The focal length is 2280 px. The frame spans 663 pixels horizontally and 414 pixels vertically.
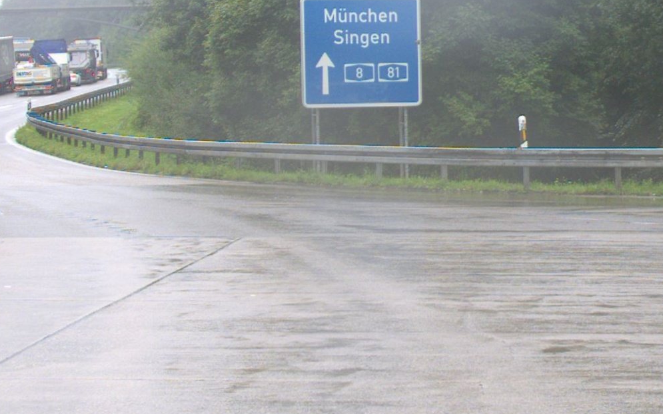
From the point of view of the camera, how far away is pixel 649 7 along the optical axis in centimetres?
6468

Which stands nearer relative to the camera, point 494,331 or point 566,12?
point 494,331

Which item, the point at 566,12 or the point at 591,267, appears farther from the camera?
the point at 566,12

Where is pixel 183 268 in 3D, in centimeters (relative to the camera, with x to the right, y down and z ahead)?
(-128, 53, 1983)

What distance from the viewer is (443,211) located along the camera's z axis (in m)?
47.4

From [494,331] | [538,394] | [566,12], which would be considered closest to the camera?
[538,394]

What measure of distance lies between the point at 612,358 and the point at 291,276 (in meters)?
6.35

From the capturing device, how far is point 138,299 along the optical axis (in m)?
16.9

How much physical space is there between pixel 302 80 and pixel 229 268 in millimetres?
33131

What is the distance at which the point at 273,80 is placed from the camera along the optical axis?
5355cm

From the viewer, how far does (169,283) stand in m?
18.3

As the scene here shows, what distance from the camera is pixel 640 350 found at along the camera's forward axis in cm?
1356

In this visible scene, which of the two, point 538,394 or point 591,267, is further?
point 591,267

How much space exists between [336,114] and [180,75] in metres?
25.2

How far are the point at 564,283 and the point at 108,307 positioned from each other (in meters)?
4.00

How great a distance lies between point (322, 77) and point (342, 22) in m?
1.29

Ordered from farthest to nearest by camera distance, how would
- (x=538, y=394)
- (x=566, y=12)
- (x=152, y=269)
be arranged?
(x=566, y=12), (x=152, y=269), (x=538, y=394)

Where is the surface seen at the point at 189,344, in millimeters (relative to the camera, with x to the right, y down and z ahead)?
(-867, 834, 13991)

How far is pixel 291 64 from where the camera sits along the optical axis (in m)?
53.1

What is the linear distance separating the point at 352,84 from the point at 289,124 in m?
6.73

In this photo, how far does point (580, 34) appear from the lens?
51280 mm

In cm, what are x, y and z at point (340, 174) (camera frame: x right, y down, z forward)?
(16, -63, 4411)

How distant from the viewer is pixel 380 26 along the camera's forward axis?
47.0 metres
